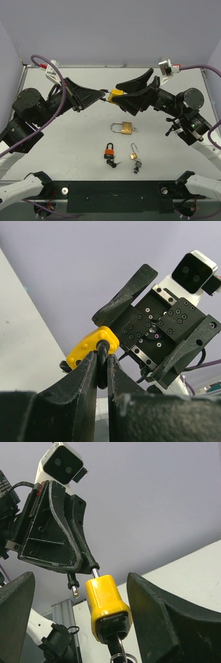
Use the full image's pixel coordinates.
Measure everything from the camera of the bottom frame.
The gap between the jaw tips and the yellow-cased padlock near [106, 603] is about 30 mm.
